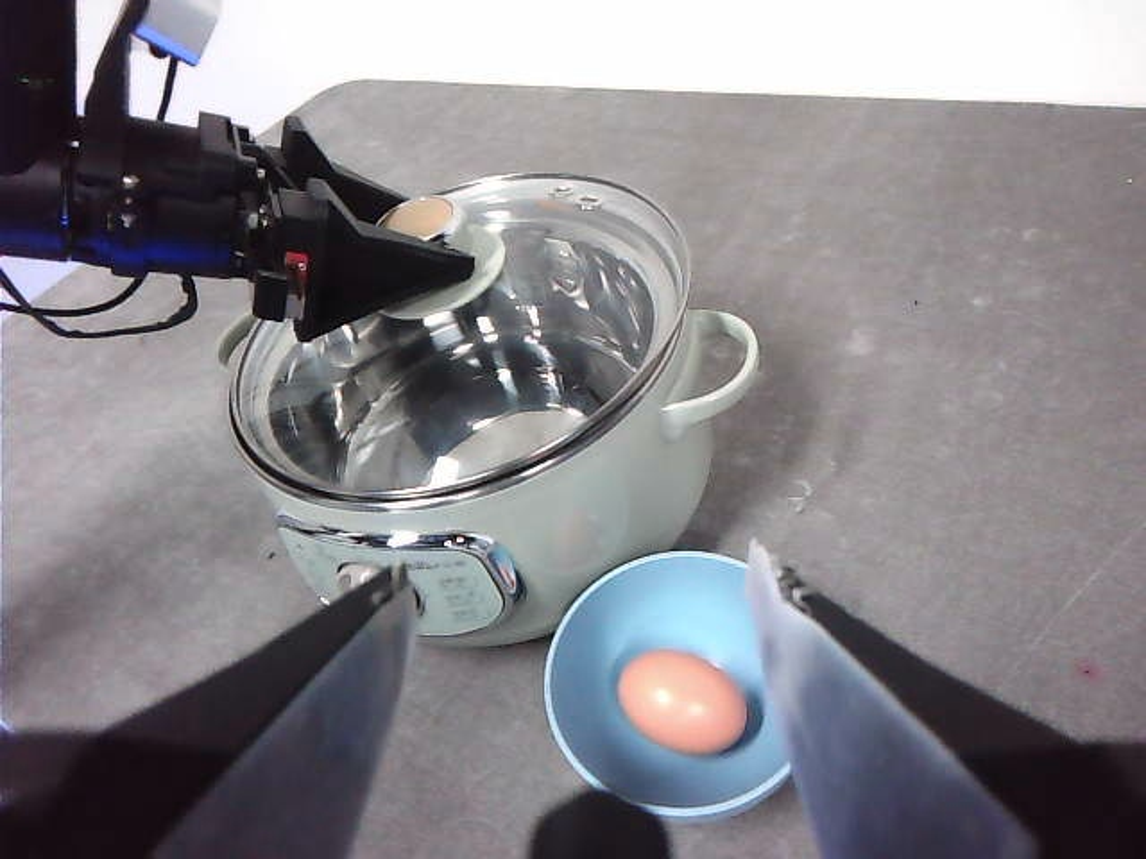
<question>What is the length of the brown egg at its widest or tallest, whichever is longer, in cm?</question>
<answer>6.0 centimetres</answer>
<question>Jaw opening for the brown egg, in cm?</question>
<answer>4.2 centimetres</answer>
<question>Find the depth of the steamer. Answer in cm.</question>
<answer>38.9 centimetres</answer>
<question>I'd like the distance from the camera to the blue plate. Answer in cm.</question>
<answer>37.9 centimetres</answer>
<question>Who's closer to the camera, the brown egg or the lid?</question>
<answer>The brown egg</answer>
